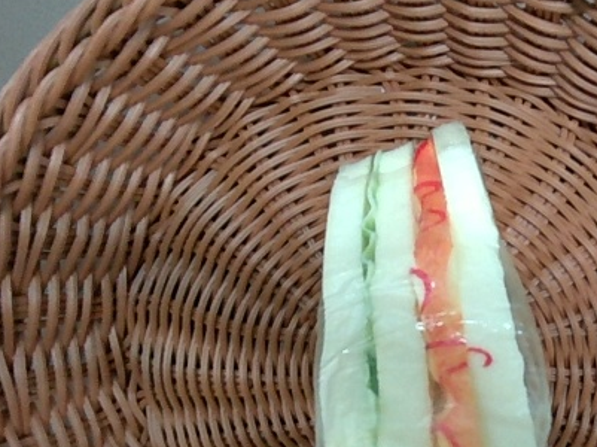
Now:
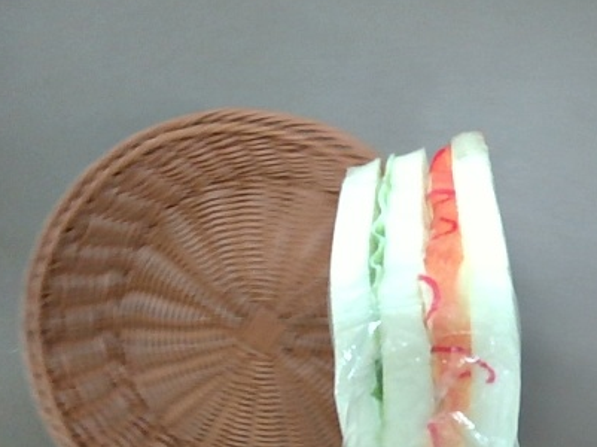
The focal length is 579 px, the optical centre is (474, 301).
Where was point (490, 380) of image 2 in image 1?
moved
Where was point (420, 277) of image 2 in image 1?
moved
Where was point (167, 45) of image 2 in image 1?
out of view
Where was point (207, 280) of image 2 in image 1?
[313, 258]
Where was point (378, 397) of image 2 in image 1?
moved
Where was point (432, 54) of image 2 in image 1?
out of view
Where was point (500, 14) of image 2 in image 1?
out of view
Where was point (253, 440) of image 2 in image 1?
out of view
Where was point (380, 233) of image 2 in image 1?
moved
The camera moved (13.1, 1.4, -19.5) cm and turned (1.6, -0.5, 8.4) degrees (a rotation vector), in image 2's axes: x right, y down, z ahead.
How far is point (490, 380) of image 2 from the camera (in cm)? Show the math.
In image 1: it moved, so can't triangulate
Depth ≈ 12.9 cm
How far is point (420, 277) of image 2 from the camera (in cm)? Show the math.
In image 1: it moved, so can't triangulate
Depth ≈ 14.0 cm
